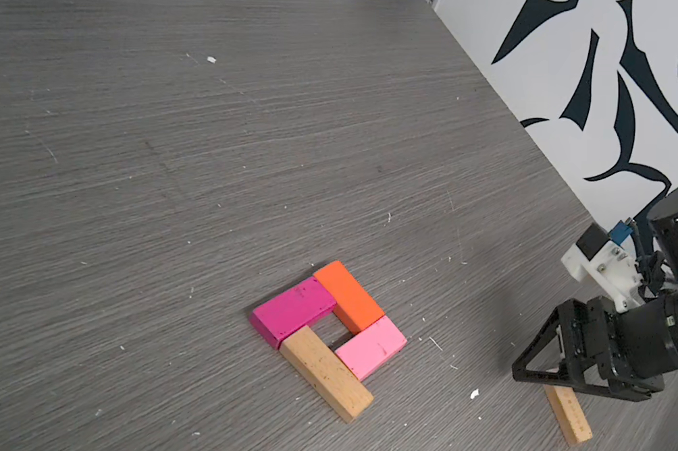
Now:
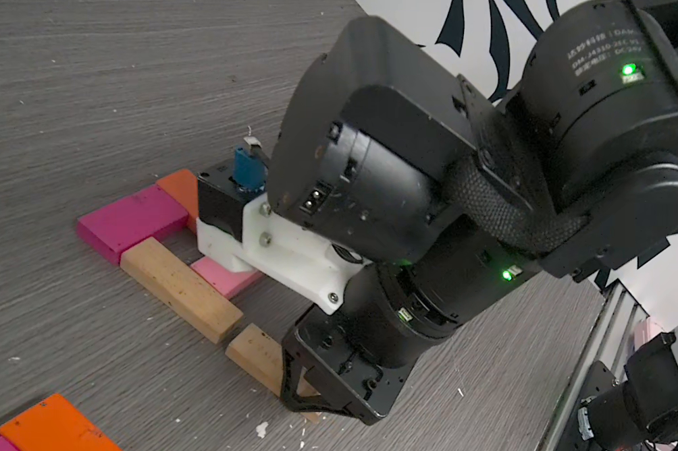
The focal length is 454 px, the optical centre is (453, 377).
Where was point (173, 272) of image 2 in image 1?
[320, 358]
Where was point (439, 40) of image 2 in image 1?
[563, 115]
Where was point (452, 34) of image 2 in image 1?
[576, 112]
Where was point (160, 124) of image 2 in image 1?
[318, 216]
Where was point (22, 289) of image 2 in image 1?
[206, 371]
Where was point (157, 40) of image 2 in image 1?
[321, 139]
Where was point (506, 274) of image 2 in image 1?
moved
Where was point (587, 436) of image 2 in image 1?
out of view
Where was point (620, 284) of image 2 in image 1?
out of view
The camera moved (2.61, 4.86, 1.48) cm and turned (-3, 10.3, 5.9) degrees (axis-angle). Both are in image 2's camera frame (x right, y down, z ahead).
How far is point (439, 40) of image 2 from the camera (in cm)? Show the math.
In image 1: (563, 115)
Lens distortion: small, but non-square pixels can throw off triangulation
Depth by eye ≈ 67.6 cm
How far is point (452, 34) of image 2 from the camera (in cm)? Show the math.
In image 1: (576, 112)
Lens distortion: small, but non-square pixels can throw off triangulation
Depth by eye ≈ 66.5 cm
